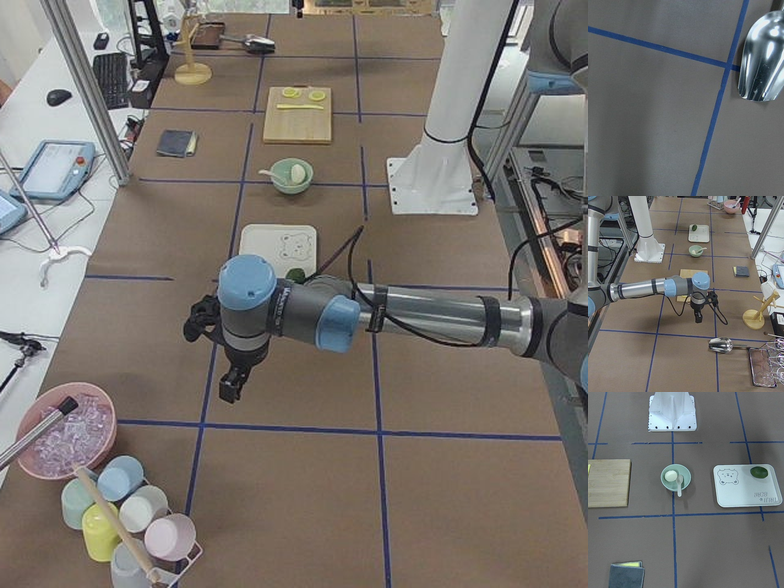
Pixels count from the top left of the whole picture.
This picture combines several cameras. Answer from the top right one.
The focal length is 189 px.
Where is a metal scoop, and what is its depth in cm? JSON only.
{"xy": [768, 57], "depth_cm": 31.9}
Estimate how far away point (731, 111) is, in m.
0.349
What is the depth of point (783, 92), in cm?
35.0
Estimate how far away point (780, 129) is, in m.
0.353
